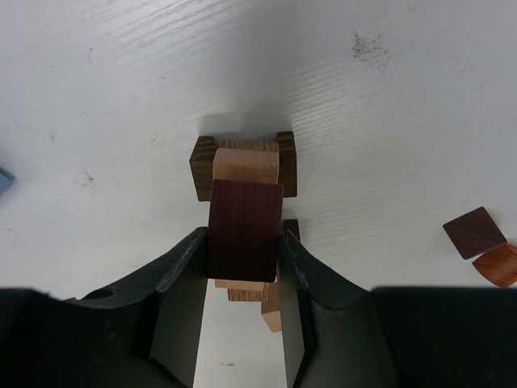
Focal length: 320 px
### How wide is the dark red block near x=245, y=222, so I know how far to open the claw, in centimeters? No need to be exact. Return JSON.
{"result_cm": 3}

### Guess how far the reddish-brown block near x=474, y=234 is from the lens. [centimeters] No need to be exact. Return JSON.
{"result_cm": 23}

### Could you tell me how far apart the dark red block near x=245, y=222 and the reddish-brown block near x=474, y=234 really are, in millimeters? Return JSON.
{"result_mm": 187}

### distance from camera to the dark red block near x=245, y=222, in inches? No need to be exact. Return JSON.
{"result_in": 5}

